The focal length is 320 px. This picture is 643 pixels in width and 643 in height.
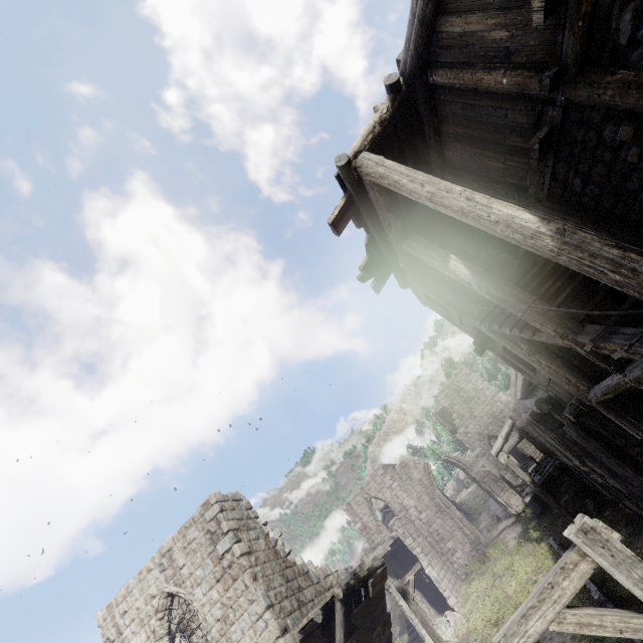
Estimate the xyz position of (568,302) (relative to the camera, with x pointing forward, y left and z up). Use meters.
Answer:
(7.60, -5.83, 0.44)

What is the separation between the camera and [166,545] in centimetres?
1189

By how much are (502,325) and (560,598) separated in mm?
5482

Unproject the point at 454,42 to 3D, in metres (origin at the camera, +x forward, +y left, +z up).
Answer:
(5.20, -2.15, 4.51)

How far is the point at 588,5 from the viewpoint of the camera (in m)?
3.61

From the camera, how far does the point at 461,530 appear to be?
91.5 feet

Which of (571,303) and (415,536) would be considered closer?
(571,303)

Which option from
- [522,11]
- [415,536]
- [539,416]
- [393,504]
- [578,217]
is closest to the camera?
[522,11]

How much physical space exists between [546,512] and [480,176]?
25.0 meters

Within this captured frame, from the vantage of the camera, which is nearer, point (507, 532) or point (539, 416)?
point (539, 416)

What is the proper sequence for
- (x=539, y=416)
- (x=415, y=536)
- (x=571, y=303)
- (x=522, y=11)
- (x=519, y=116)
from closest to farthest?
(x=522, y=11)
(x=519, y=116)
(x=571, y=303)
(x=539, y=416)
(x=415, y=536)

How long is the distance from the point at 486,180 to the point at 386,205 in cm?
255

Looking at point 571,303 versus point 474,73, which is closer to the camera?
point 474,73

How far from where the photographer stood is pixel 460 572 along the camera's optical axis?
2655 centimetres

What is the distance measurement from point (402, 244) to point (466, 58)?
349cm

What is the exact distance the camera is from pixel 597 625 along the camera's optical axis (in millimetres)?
2814

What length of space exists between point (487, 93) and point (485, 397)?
101 ft

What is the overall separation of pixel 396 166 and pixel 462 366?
3126 centimetres

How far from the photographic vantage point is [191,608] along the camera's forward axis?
14.3m

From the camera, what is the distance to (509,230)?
13.8ft

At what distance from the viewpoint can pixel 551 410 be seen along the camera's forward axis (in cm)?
945

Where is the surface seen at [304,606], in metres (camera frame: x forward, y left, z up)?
(11.03, 0.57, -9.77)

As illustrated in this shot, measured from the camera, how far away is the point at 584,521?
3068mm
